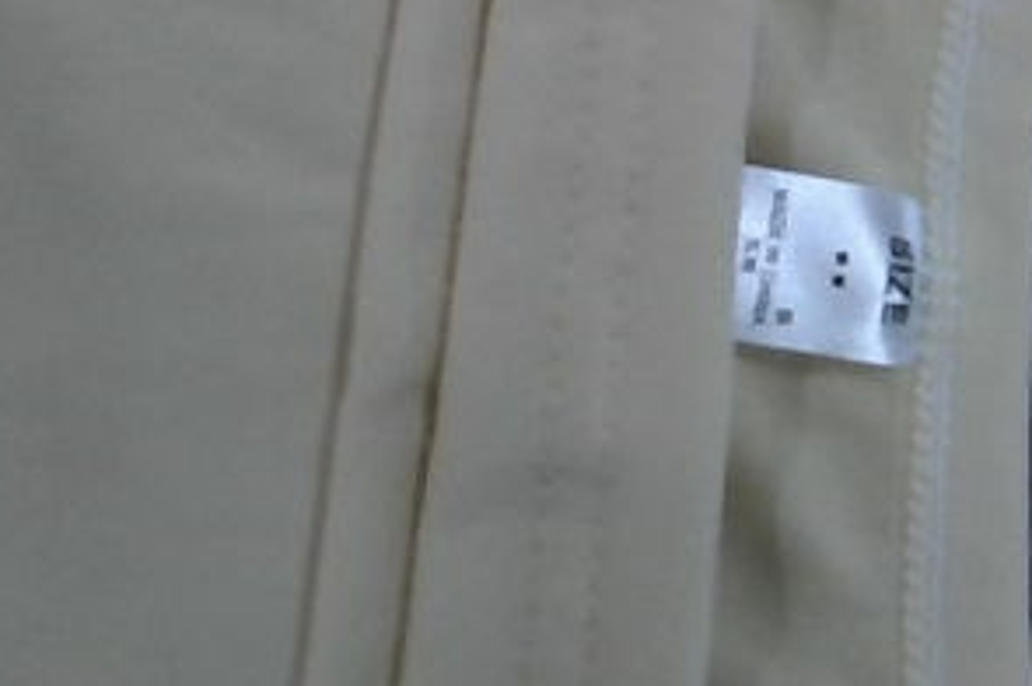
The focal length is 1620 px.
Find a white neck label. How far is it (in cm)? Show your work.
Position in the image: (823, 246)
Edges: (735, 254), (922, 280)
Size in the image = √((922 - 735)² + (280 - 254)²) = 189 px
Real size ≈ 2.3 cm
Distance = focal length × real size / size in the image = 1620 × 2.3 / 189 = 19.7 cm
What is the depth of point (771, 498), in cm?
18.7
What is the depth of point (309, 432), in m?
0.178
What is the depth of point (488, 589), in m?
0.178
